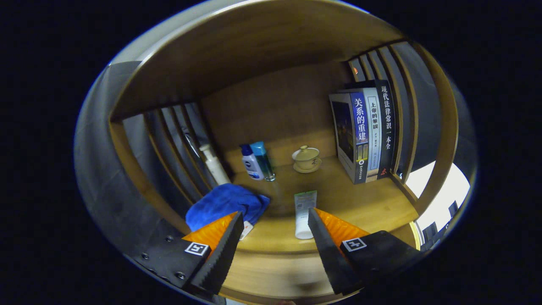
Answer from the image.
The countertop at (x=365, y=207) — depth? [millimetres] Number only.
238

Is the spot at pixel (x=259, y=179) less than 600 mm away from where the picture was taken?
yes

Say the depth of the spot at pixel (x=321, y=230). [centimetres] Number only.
9.6

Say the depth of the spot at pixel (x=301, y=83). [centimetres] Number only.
37.9

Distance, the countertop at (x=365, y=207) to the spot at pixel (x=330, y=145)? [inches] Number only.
11.6

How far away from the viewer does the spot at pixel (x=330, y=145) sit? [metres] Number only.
0.472

